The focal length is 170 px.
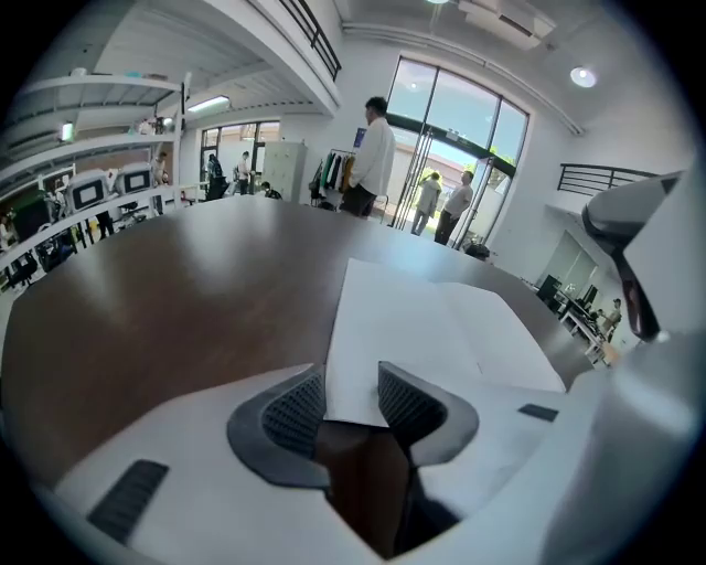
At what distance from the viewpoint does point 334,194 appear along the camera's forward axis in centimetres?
341.1

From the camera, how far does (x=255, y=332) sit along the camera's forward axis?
0.486 ft

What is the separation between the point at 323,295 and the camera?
0.213m

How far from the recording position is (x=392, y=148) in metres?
1.218

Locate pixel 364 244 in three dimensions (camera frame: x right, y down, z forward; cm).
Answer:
(3.3, -9.3, 37.8)

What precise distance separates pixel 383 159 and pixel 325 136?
2895 mm

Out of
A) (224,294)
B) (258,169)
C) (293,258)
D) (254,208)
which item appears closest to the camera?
(224,294)

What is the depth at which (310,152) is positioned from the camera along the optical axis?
3123 mm

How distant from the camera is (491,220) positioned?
3.345m

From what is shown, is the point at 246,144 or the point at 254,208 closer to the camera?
the point at 254,208

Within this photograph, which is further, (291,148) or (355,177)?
(291,148)

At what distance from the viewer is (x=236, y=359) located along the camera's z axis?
0.404 feet

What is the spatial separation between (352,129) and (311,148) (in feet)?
3.233

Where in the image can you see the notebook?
(431, 330)

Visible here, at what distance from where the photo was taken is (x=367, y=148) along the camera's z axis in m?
1.097

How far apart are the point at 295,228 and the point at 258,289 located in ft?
0.723

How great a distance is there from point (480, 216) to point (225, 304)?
4.997 m

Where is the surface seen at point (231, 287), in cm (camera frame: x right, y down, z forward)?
(-15.0, 0.4, 18.3)
